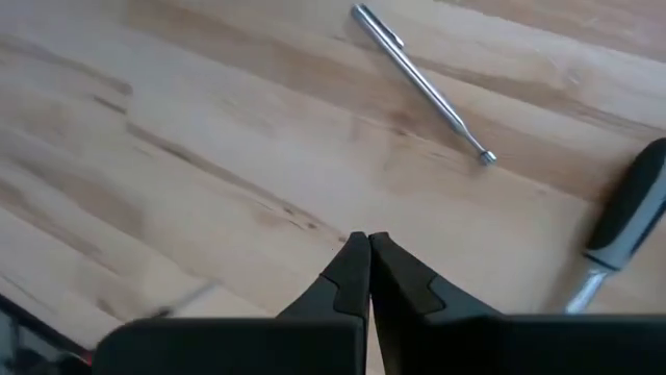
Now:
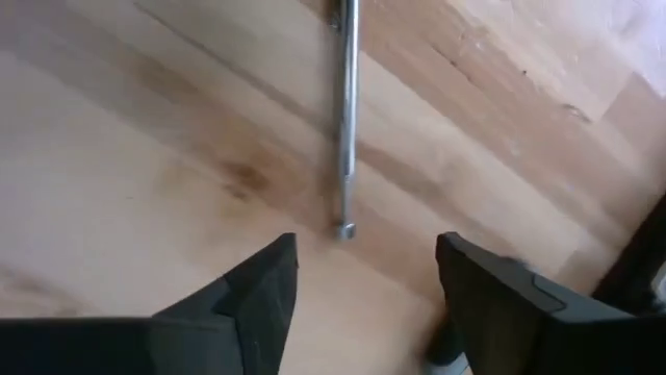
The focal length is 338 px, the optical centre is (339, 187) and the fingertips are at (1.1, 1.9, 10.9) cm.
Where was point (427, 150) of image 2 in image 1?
[545, 65]
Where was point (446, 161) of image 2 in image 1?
[567, 69]
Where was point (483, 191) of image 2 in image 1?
[614, 85]
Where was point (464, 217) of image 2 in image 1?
[600, 114]
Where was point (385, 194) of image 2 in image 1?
[517, 112]
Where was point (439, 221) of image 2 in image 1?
[574, 123]
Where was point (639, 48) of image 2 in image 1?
out of view
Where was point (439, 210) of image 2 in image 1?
[571, 114]
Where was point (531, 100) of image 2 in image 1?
out of view
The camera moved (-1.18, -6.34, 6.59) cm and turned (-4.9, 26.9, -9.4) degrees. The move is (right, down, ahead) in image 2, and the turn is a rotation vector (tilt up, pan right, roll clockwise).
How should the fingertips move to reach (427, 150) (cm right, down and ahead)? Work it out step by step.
Match in image 1: (545, 65)
Lens distortion: small
With the camera's turn undone = (545, 65) rotated by (4.9, -26.9, 9.4) degrees = (385, 72)
Disparity in y = 72 − 150 = -78 px
Pixels from centre = 72 − 187 = -115 px
Depth = (focal length × move down − pixels from centre × move ahead) ÷ disparity = (338 × (-6.34) − (-115) × 6.59) ÷ (-78) = (-2142.92 − (-757.85)) ÷ (-78) = -1385.07 ÷ (-78) = 17.8 cm
Right of the camera = (x − centre x) × depth ÷ focal length = (427 − 339) × 17.8 ÷ 338 = 4.6 cm
Down from the camera = (y − centre y) × depth ÷ focal length = (150 − 187) × 17.8 ÷ 338 = -1.9 cm
From the fingertips = (right, down, depth) − fingertips = (4.6, -1.9, 17.8) − (1.1, 1.9, 10.9) = (3.5, -3.8, 6.9) cm
Is that point where the fingertips would close? no
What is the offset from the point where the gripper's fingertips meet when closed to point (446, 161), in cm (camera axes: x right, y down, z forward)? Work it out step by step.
Match in image 1: (567, 69)
Lens distortion: small
With the camera's turn undone = (567, 69) rotated by (4.9, -26.9, 9.4) degrees = (400, 81)
Disparity in y = 81 − 161 = -80 px
Pixels from centre = 81 − 187 = -106 px
Depth = (focal length × move down − pixels from centre × move ahead) ÷ disparity = (338 × (-6.34) − (-106) × 6.59) ÷ (-80) = (-2142.92 − (-698.54)) ÷ (-80) = -1444.38 ÷ (-80) = 18.1 cm
Right of the camera = (x − centre x) × depth ÷ focal length = (446 − 339) × 18.1 ÷ 338 = 5.7 cm
Down from the camera = (y − centre y) × depth ÷ focal length = (161 − 187) × 18.1 ÷ 338 = -1.4 cm
From the fingertips = (right, down, depth) − fingertips = (5.7, -1.4, 18.1) − (1.1, 1.9, 10.9) = (4.6, -3.3, 7.2) cm
Is that point where the fingertips would close? no
